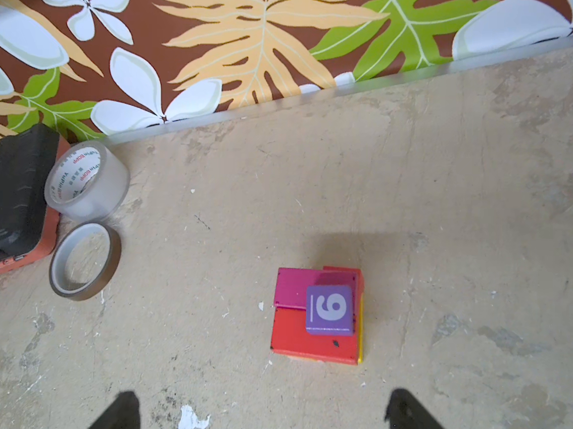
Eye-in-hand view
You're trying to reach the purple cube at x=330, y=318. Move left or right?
Right
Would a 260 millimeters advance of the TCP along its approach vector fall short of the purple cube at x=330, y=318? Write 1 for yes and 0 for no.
0
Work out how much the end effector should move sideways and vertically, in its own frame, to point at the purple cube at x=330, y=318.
48 millimeters right / 71 millimeters down
